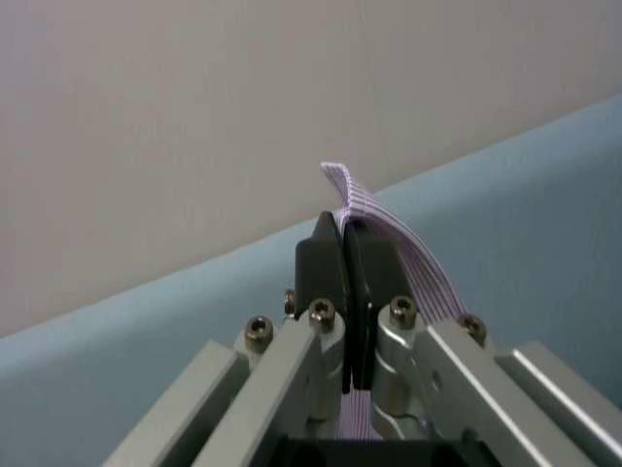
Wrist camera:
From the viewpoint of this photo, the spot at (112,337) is 623mm away.
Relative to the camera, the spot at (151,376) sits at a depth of 627mm.
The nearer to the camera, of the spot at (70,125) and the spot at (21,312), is the spot at (70,125).
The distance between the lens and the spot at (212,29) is 609mm.
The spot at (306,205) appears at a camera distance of 671mm.
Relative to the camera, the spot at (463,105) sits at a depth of 610mm.
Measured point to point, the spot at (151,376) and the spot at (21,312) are 429mm apart.
